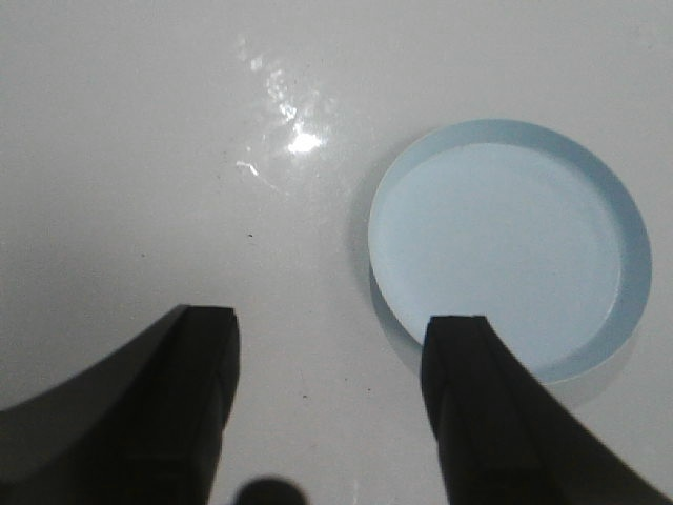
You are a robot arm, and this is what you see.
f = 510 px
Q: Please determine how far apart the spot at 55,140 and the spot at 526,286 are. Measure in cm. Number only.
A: 35.8
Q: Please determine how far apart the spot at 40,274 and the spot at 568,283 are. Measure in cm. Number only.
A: 35.7
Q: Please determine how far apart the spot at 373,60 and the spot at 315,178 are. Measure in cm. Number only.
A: 11.5
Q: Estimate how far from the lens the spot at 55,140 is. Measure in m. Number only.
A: 0.391
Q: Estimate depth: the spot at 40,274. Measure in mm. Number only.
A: 353
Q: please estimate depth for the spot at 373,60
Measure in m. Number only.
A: 0.417
